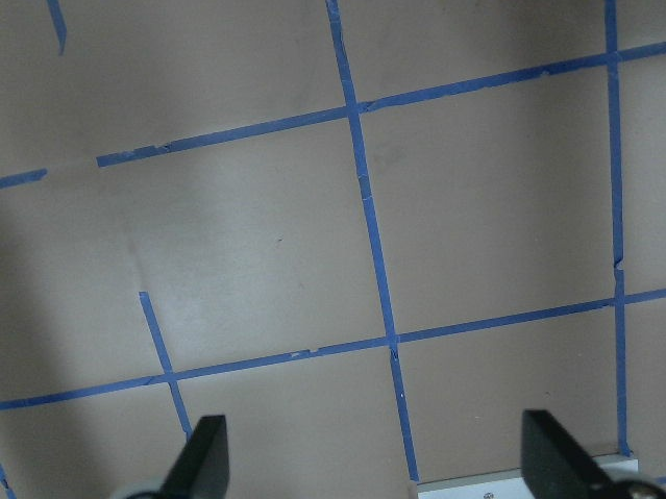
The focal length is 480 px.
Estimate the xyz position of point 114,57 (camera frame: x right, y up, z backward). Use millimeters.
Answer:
(-198, 174, -440)

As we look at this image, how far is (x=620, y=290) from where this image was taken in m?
0.493

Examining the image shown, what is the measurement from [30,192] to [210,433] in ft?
1.466

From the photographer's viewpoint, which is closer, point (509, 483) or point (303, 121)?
point (303, 121)

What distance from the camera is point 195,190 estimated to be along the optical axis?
47.3 centimetres

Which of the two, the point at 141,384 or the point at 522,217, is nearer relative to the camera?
the point at 522,217

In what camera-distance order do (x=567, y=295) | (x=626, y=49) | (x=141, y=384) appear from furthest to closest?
(x=141, y=384)
(x=567, y=295)
(x=626, y=49)

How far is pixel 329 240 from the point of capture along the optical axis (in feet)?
1.589

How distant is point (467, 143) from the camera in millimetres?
455

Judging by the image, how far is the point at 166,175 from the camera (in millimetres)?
469

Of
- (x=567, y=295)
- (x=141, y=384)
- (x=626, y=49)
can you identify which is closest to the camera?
(x=626, y=49)

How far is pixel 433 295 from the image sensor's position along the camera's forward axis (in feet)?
1.637

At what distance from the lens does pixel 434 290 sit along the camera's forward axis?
0.497 metres

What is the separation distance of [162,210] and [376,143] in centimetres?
22.0

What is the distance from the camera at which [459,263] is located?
48.8 cm

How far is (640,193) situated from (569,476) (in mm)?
439

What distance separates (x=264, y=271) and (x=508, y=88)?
11.44 inches

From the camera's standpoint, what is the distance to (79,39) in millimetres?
436

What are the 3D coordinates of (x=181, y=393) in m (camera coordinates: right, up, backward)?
(-0.168, -0.160, -0.539)

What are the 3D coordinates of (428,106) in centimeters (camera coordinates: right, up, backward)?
(8.8, 13.2, -44.6)

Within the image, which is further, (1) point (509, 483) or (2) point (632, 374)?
(1) point (509, 483)

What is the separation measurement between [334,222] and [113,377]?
0.988 feet

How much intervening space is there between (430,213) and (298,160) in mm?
138
